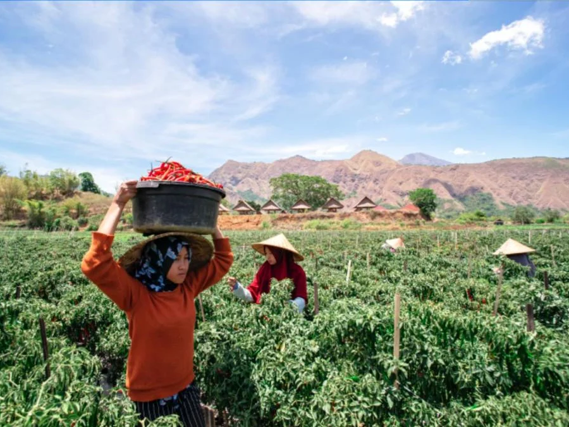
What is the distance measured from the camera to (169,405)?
2396mm

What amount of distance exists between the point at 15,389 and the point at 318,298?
507cm

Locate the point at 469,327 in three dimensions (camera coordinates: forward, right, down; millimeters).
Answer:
(3182, 1795, 1116)

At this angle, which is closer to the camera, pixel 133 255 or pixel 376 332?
pixel 133 255

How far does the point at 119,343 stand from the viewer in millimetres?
4080

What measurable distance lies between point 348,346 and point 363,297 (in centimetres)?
400

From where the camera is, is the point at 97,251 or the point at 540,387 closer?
the point at 97,251

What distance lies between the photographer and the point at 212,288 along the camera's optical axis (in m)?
6.62

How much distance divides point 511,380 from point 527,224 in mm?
61862

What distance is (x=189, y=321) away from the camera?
2.52m

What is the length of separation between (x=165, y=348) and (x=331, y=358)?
1.87 meters

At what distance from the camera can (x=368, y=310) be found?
119 inches

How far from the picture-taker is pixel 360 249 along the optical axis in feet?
61.4

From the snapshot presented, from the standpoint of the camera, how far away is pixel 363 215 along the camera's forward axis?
176 feet

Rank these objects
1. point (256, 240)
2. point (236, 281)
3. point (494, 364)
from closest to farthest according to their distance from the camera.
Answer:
point (494, 364)
point (236, 281)
point (256, 240)

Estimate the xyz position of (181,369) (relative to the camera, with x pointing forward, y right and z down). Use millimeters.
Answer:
(2430, -794, 1199)

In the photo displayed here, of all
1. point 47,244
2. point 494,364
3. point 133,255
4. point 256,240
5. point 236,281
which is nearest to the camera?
point 133,255

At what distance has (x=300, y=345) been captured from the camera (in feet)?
10.3

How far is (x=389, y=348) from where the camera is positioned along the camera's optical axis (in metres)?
3.17

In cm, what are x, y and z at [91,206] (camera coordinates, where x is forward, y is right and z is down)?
(6176, -3790, -132)

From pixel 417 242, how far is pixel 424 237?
6214 millimetres

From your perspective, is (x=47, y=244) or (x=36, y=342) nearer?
(x=36, y=342)

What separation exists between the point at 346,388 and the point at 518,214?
76.7 meters
